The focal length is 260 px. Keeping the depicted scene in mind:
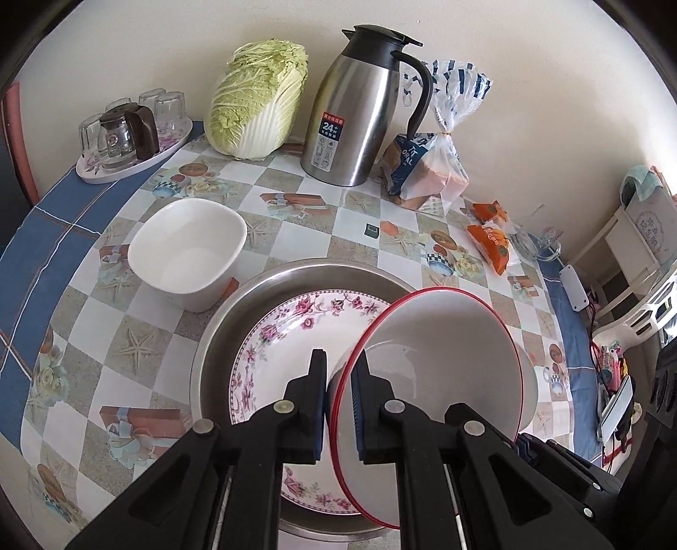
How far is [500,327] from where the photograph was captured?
0.123 metres

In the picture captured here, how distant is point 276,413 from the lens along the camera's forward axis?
7.6cm

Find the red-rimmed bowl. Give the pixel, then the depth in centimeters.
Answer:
(440, 359), 15.4 centimeters

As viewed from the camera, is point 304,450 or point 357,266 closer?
point 304,450

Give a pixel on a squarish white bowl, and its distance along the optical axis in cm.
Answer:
[188, 253], 26.3 cm

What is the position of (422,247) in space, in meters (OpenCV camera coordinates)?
(0.130, -0.066, 0.378)

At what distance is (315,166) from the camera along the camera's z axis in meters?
0.392

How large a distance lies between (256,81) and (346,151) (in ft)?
0.576

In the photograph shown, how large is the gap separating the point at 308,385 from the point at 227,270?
153 millimetres

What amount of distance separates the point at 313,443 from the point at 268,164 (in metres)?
0.438

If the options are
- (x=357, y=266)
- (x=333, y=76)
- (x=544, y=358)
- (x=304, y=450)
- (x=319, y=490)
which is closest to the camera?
(x=304, y=450)

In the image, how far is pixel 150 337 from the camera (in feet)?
0.676

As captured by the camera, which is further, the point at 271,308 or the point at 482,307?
the point at 271,308

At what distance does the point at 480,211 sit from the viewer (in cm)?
47.2

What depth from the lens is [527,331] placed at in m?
0.352

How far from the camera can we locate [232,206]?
323 mm

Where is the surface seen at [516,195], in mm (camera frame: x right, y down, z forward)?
(441, -235, 495)

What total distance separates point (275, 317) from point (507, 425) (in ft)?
0.582

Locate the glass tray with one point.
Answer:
[125, 172]

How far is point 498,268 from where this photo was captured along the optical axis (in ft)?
1.260
